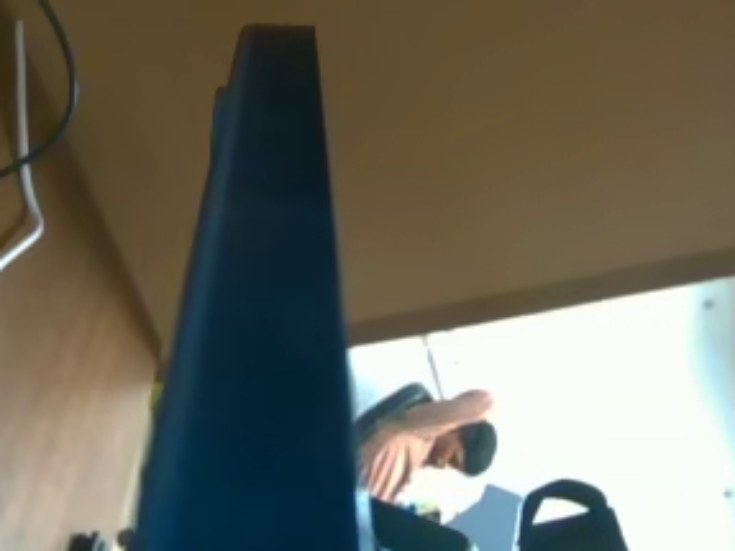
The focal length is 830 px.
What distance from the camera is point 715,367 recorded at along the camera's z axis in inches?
123.11

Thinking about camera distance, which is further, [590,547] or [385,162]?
[385,162]

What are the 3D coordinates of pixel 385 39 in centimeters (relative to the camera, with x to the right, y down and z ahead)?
(1.7, -24.1, 84.5)

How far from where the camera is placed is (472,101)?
88.2cm

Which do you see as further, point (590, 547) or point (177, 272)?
point (177, 272)

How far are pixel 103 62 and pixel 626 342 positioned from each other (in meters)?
2.55

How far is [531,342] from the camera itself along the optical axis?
3.06 m

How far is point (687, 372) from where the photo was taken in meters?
3.13

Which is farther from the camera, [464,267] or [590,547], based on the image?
[464,267]

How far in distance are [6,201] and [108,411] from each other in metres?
0.24

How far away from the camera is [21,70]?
81.6cm

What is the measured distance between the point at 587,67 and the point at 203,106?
1.319 ft

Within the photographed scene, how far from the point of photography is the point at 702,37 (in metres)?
0.85

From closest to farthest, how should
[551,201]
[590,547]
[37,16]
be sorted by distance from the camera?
[590,547] → [37,16] → [551,201]

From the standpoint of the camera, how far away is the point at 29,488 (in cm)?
66.2

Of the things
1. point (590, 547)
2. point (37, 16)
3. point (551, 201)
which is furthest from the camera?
point (551, 201)

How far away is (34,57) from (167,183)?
19.9cm

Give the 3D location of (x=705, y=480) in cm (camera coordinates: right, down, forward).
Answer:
(127.6, 77.5, 338.4)

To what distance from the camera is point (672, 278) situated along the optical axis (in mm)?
996

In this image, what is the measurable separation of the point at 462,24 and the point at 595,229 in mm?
288

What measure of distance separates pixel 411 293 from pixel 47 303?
0.43 m

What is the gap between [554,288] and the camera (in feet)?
3.29

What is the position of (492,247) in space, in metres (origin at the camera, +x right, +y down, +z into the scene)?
(0.142, -0.034, 0.981)
